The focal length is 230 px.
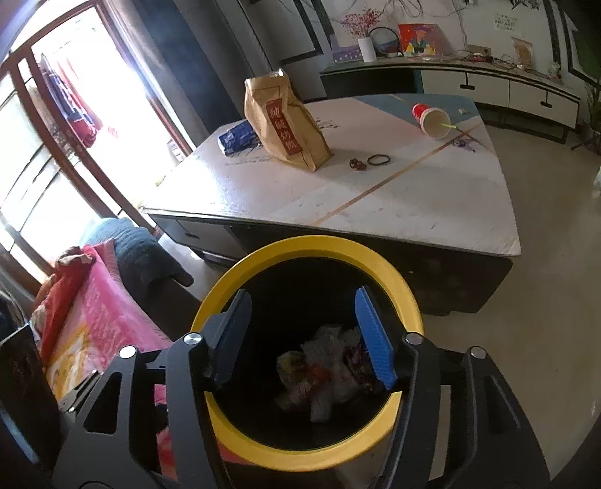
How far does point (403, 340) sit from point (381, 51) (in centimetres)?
193.9

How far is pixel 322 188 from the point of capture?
0.484 m

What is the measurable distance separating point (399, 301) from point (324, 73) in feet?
5.527

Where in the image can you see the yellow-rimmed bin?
(391, 263)

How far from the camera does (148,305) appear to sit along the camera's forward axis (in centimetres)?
63.0

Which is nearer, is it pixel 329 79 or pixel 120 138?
pixel 329 79

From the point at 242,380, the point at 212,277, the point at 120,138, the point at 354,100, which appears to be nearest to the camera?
the point at 242,380

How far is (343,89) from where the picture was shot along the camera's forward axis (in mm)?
1378

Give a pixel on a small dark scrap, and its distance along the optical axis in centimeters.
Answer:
[356,163], 49.2 centimeters

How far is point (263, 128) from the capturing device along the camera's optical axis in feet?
1.685

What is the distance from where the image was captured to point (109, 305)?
0.978ft

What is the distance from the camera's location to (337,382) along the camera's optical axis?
0.342 meters

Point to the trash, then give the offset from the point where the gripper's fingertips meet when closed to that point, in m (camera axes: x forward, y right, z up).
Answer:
[327,372], offset (0.218, 0.045, -0.191)

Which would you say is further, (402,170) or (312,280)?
(402,170)

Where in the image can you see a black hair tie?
(378,160)

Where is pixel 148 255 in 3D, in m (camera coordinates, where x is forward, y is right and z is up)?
(0.655, -0.510, -0.053)

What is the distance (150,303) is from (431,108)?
99.4 centimetres

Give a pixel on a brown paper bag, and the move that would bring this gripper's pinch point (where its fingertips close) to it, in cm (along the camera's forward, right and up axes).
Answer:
(286, 124), offset (32.7, -3.2, 28.3)

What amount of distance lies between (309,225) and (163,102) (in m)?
1.689

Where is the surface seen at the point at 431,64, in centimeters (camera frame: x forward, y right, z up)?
(95.0, 81.0, 108.1)

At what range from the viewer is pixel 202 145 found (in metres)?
1.120

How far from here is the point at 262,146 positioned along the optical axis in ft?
2.482

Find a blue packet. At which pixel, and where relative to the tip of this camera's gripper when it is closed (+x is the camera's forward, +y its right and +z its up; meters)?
(239,140), offset (0.678, -0.235, 0.413)
